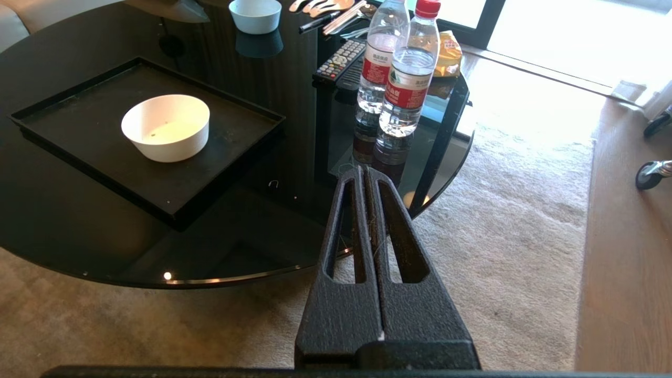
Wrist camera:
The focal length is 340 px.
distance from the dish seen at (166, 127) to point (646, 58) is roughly 185 cm
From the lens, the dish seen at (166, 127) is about 53 cm away.
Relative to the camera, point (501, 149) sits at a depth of 127 cm.
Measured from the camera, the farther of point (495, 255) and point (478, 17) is point (478, 17).
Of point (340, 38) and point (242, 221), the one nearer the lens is point (242, 221).
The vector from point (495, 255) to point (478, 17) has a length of 138 cm.
